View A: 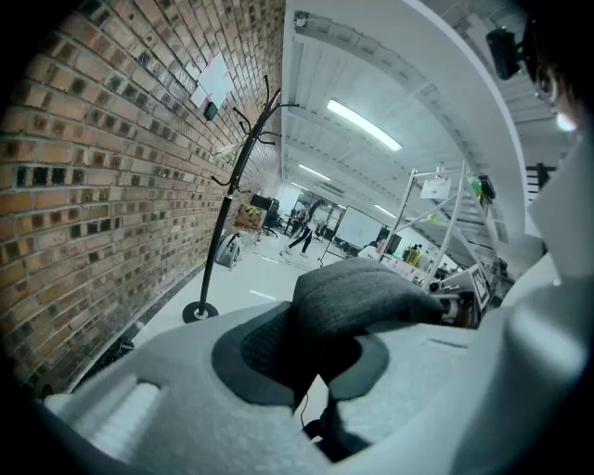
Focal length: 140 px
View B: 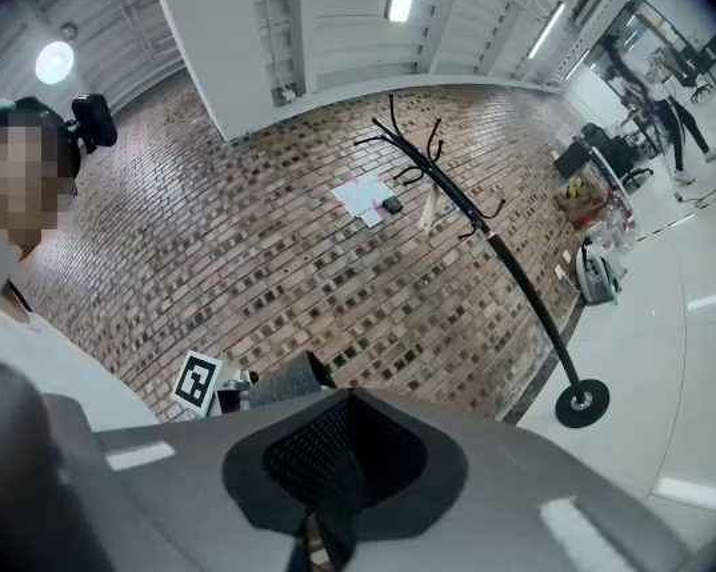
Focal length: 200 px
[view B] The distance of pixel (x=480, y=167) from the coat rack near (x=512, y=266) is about 1.04 m.
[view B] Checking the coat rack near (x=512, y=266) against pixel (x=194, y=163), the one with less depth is the coat rack near (x=512, y=266).
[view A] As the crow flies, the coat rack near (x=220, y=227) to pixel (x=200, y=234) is 0.61 m.
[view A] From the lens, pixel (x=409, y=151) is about 1.93 m away.
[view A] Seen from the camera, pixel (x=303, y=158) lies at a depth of 4.10 m.
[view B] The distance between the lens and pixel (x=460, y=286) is 1.01 m.
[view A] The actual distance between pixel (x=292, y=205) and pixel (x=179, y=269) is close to 3.93 m.
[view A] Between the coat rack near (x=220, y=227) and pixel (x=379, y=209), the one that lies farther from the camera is pixel (x=379, y=209).
